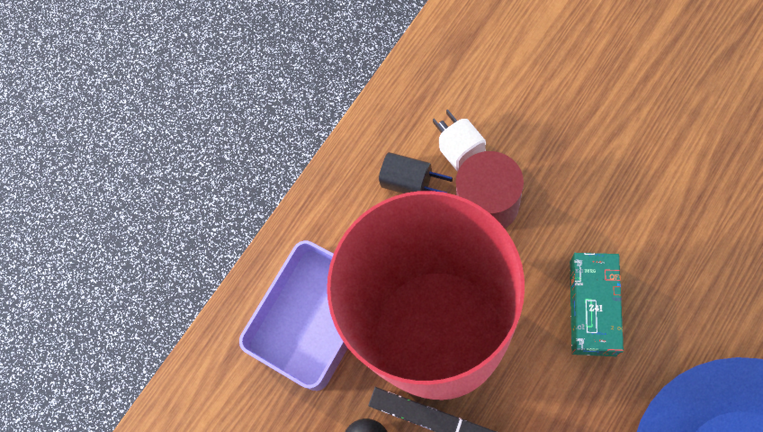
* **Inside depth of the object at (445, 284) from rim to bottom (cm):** 15.8
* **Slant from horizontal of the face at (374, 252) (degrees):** 89
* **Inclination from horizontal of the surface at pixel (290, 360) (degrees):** 0
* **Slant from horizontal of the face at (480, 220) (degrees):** 90
